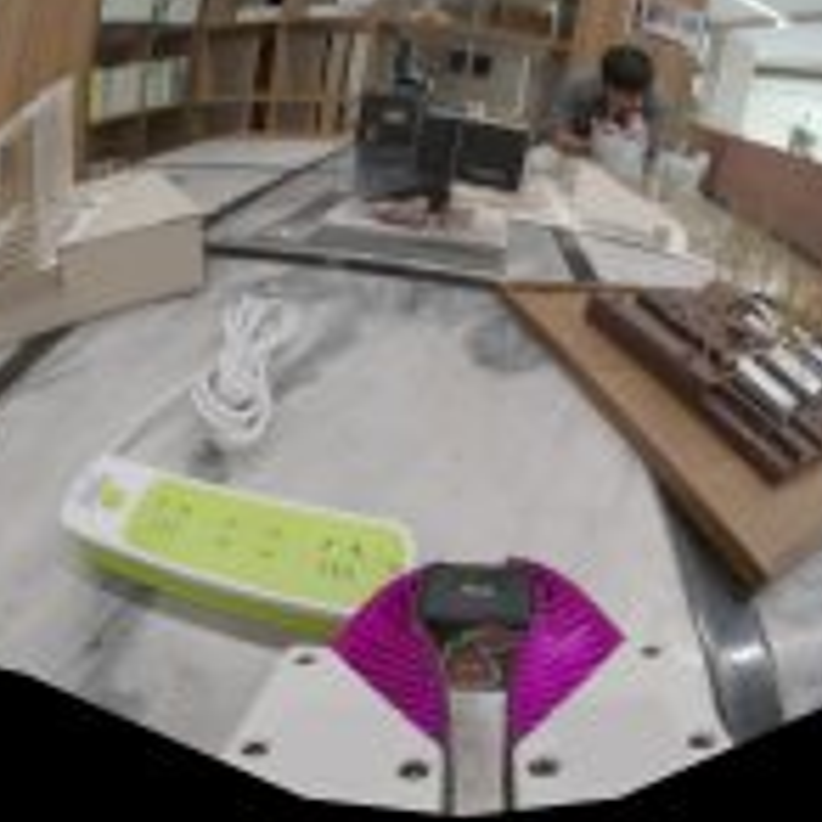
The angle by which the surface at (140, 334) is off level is 0°.
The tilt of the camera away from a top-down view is 52°.
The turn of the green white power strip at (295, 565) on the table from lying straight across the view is 7°.
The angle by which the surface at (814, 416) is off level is 1°.
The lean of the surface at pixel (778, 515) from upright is 90°.
